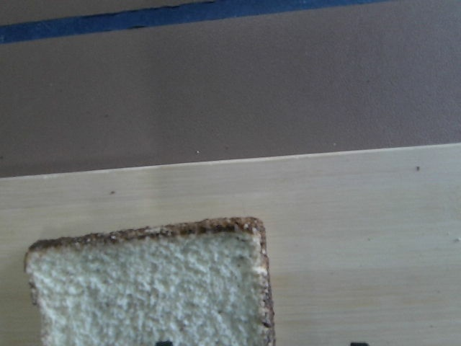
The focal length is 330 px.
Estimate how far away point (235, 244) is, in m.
0.154
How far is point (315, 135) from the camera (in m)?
0.169
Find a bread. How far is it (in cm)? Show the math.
Location: (181, 284)
Opposite edges: (32, 292), (269, 281)
Span in the image = √((269 − 32)² + (292 − 281)²) = 237 px
True span ≈ 11.4 cm
Distance from the camera = focal length × true span / span in the image = 330 × 11.4 / 237 = 15.9 cm
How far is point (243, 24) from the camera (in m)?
0.173
